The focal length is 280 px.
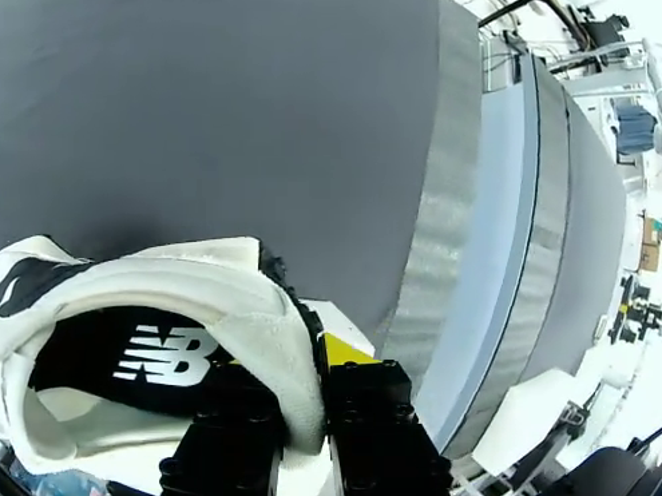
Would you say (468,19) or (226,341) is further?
(468,19)

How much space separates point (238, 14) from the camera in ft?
0.952

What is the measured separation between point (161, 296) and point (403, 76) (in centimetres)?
46.1

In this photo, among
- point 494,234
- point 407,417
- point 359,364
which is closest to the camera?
point 407,417

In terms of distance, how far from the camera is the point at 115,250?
29.6 centimetres

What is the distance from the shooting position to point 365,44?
35.9cm

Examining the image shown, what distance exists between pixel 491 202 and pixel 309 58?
0.527 metres

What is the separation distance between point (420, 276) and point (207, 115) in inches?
15.81

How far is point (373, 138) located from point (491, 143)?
16.18 inches

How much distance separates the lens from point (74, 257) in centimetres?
27.4

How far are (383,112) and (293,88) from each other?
0.139m

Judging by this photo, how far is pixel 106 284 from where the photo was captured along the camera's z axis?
72 mm

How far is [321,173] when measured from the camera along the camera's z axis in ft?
1.219

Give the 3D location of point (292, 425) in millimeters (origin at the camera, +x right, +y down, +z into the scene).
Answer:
(-11, 57, 77)

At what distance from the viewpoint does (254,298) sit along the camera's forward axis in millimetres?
88

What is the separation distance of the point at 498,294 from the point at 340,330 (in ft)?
1.768

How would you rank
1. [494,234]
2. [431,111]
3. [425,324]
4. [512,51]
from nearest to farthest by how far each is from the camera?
1. [431,111]
2. [425,324]
3. [494,234]
4. [512,51]

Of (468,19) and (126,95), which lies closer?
(126,95)

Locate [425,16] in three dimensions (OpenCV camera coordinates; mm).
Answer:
(197, -437, 385)

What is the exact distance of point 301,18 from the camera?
321 millimetres

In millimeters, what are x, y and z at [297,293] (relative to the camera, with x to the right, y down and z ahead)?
(-46, 63, 388)

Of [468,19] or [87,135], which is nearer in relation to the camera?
[87,135]

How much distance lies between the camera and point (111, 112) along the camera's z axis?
262 millimetres
